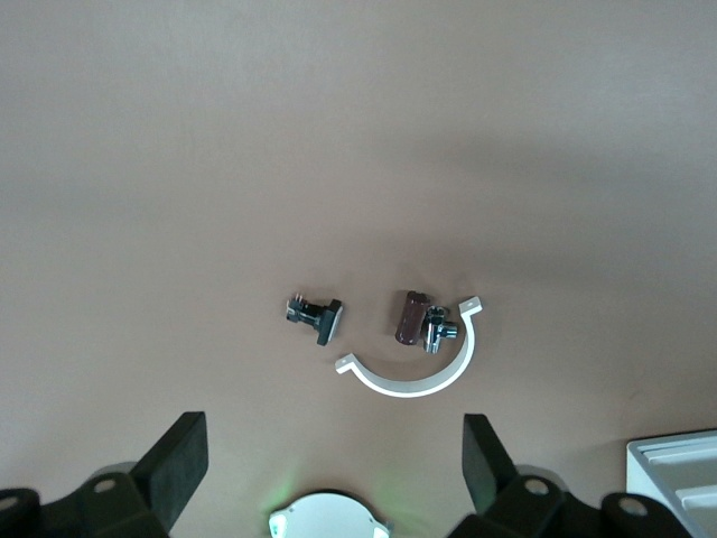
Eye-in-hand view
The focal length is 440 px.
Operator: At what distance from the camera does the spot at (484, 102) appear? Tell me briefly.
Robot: Somewhere near 44 cm.
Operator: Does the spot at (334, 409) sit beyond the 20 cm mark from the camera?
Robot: yes
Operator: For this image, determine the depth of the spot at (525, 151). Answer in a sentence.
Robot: The depth is 46 cm.
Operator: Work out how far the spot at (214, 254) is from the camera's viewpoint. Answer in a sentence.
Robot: The camera is 52 cm from the spot at (214, 254).
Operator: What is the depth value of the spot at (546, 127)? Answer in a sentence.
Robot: The depth is 45 cm.
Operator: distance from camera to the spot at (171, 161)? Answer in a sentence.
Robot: That's 48 cm.
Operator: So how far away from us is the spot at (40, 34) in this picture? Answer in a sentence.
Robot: It's about 43 cm away.
